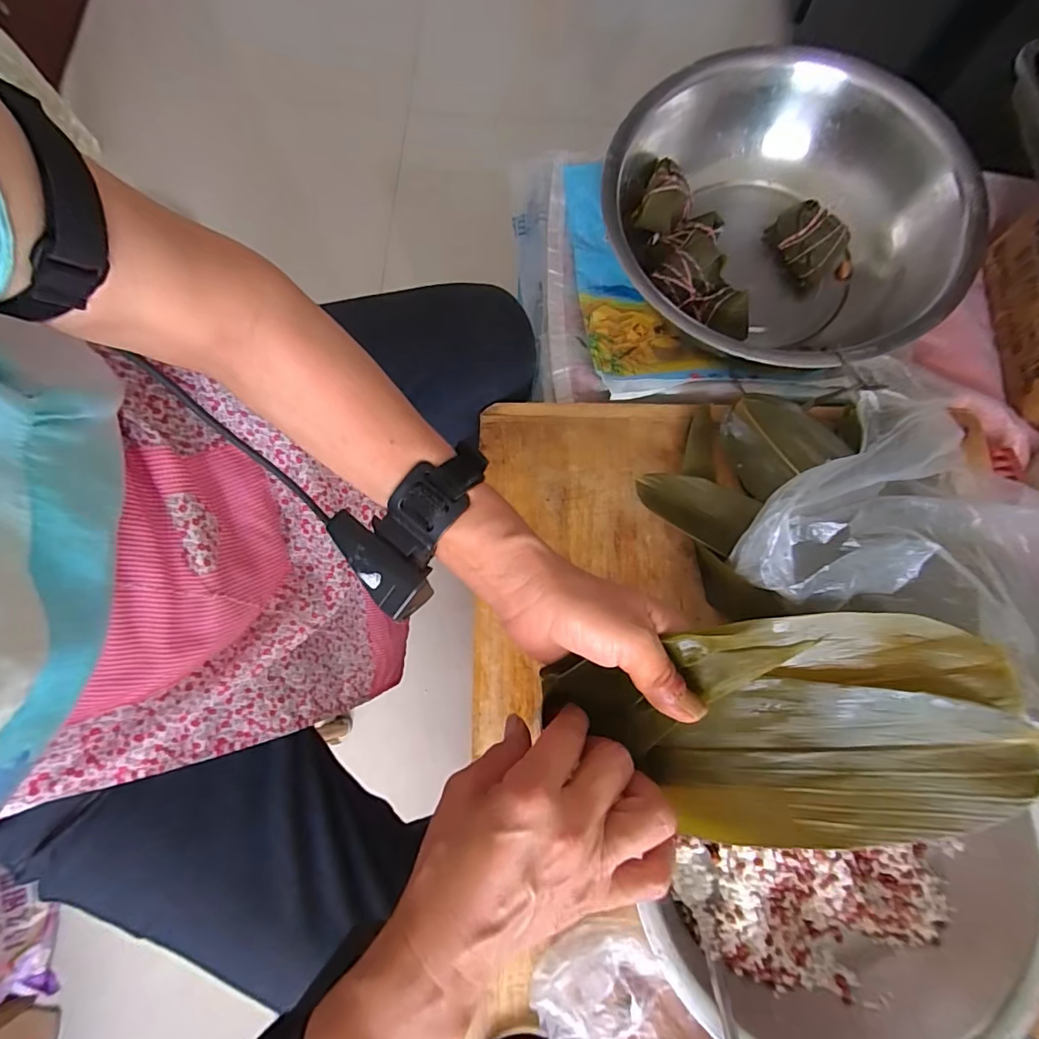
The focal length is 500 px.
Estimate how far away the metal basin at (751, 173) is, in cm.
54.7
